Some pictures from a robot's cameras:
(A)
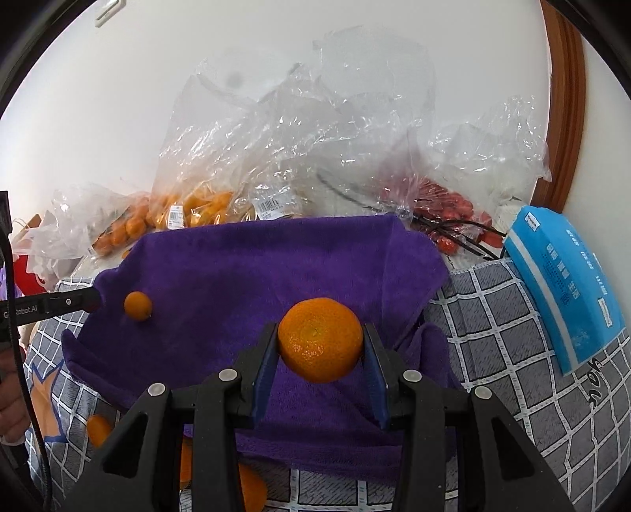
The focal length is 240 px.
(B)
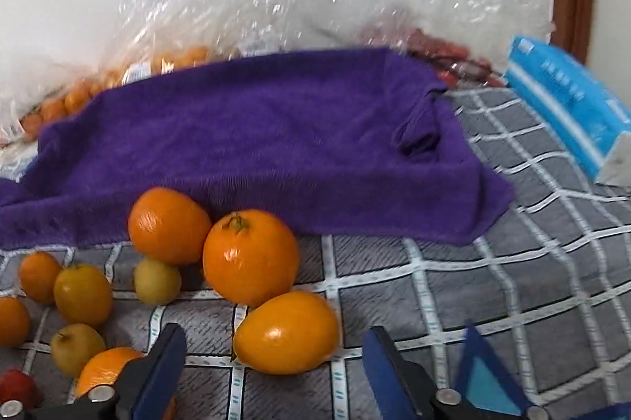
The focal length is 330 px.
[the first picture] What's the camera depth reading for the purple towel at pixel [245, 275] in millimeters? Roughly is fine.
238 millimetres
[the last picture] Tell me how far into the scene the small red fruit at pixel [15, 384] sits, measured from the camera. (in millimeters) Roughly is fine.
117 millimetres
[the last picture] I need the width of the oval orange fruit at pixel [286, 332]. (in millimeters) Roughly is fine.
43 millimetres
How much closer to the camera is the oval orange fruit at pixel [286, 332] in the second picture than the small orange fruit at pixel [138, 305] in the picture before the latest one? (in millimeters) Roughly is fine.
77 millimetres
